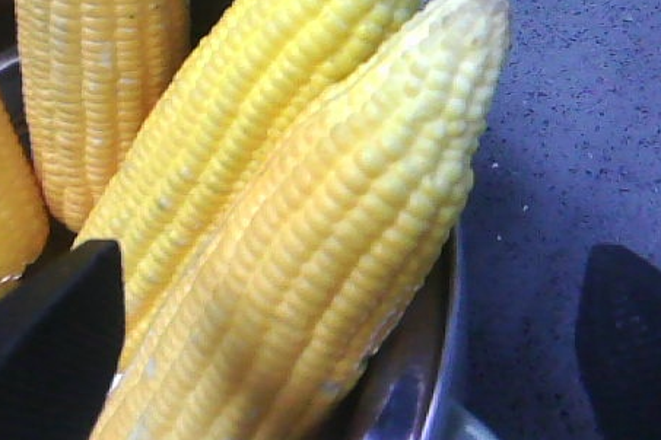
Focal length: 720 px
Query: How far are the tips of the gripper jaws from the pot at <403, 429>?
Result: Roughly 56 mm
